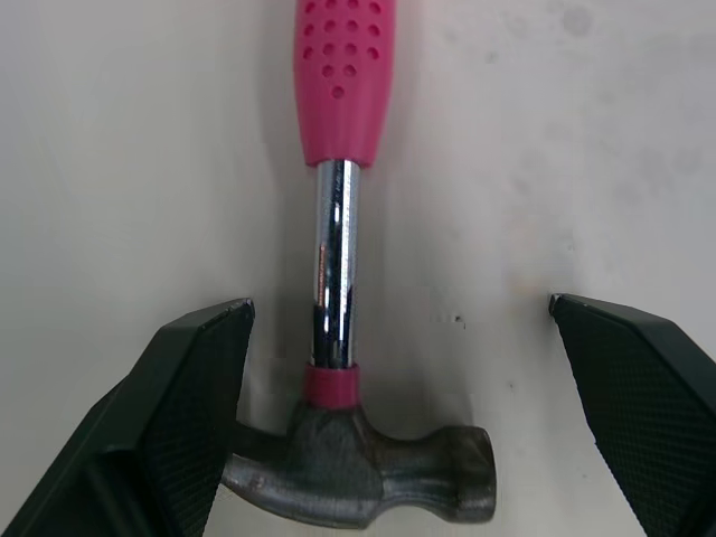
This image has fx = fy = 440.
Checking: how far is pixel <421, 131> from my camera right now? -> 4.2in
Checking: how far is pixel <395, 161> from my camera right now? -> 4.2in
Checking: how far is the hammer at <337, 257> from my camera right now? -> 3.7in
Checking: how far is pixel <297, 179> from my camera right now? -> 4.2in
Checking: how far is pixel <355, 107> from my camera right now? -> 3.6in
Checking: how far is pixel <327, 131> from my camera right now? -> 3.7in
